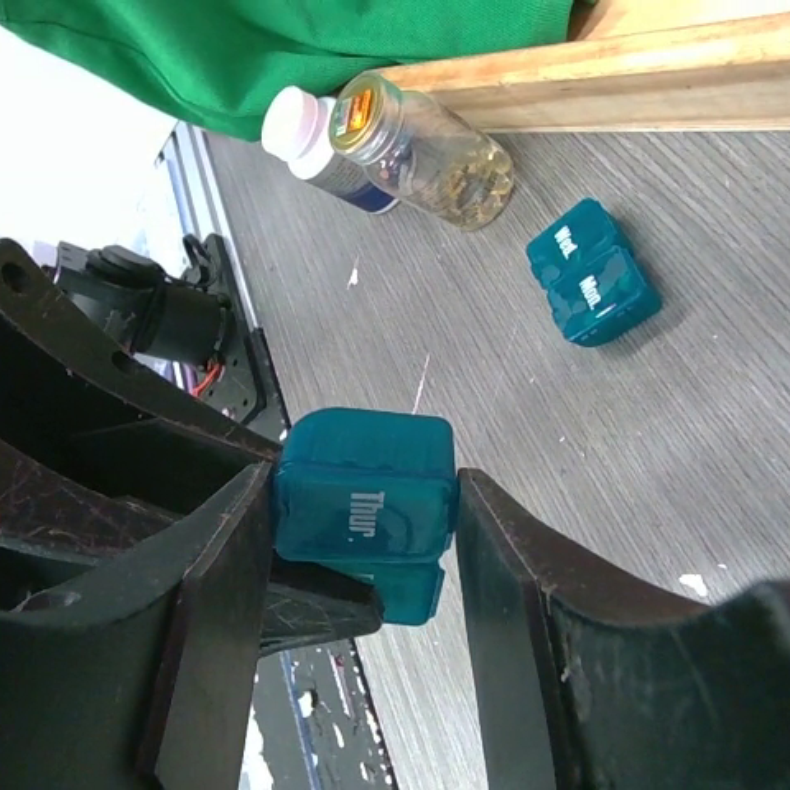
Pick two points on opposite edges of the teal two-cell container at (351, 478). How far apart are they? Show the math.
Actual size ≈ 4.1 cm
Opposite edges: (358, 580), (373, 411)
Apparent size = sqrt((373 - 358)^2 + (580 - 411)^2) = 170 px
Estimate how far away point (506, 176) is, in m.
0.34
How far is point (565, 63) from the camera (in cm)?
27.1
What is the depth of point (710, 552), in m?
0.24
